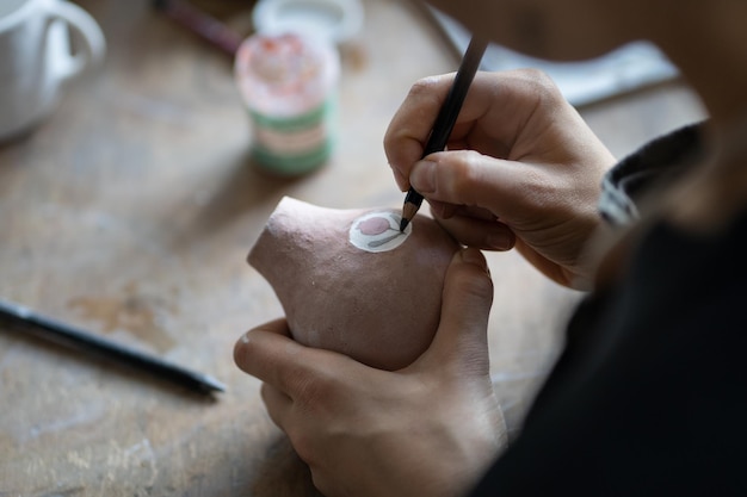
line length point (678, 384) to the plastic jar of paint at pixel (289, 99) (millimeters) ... 371
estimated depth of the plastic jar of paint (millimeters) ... 740
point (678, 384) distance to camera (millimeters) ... 441
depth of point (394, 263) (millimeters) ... 589
